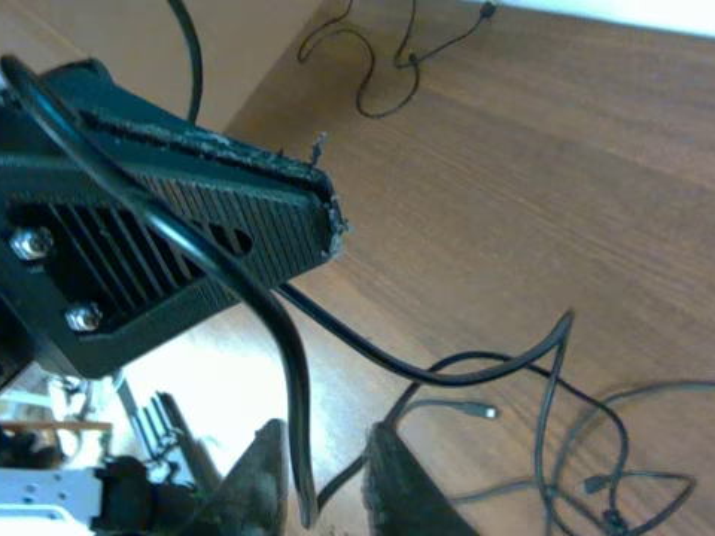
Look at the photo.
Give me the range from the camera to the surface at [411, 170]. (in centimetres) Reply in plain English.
64.1 centimeters, roughly.
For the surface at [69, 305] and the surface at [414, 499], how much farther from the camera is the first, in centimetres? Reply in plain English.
Depth difference is 4.1 centimeters.
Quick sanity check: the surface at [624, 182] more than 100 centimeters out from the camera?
no
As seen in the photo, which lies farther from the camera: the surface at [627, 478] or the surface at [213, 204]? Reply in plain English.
Probably the surface at [627, 478].
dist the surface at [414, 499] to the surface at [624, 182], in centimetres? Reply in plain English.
That's roughly 50.4 centimeters.
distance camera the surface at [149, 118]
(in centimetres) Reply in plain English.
The depth is 10.5 centimeters.
